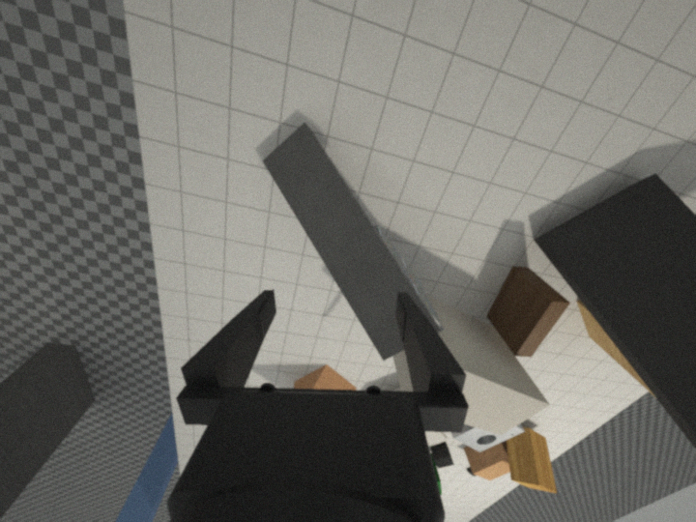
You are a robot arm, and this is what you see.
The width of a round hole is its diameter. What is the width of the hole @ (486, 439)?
1.2 inches
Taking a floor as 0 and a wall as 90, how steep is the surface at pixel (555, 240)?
40°
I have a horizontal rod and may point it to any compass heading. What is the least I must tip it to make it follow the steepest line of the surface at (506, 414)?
0°
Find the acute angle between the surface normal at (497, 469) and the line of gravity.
1°
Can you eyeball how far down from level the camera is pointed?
59°
